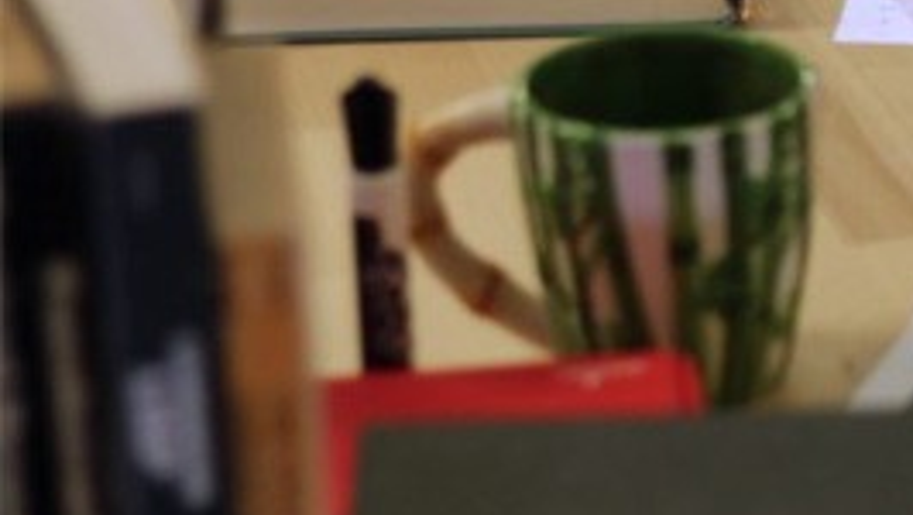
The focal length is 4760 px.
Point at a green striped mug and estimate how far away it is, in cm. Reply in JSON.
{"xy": [643, 200], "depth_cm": 153.8}
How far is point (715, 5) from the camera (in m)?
1.849
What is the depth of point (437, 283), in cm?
164.0
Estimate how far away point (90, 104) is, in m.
1.309
